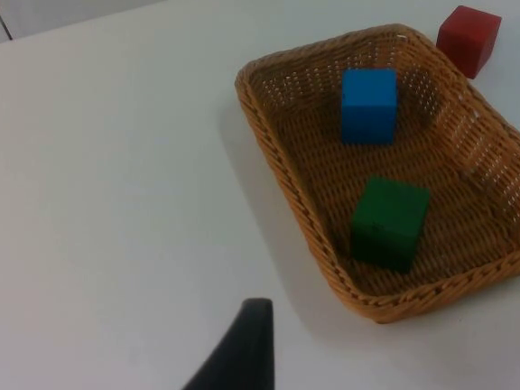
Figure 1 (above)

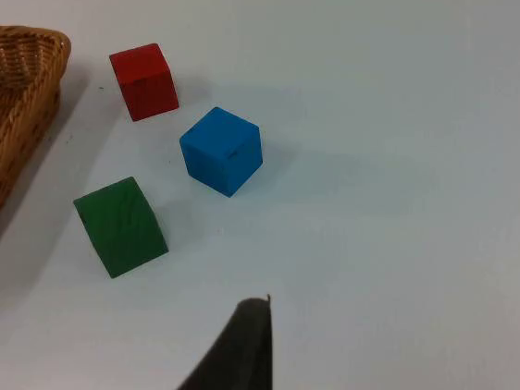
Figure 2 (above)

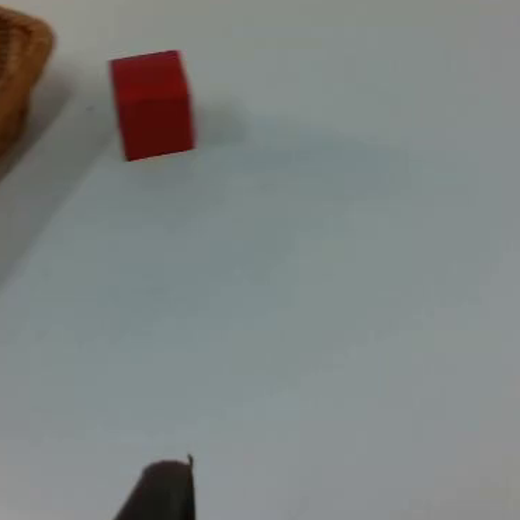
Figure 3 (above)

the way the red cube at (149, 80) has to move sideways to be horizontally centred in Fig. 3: right.
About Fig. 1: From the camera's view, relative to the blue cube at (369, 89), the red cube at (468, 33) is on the right.
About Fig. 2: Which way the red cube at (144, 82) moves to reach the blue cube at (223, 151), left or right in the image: right.
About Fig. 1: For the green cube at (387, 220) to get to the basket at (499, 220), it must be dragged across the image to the right.
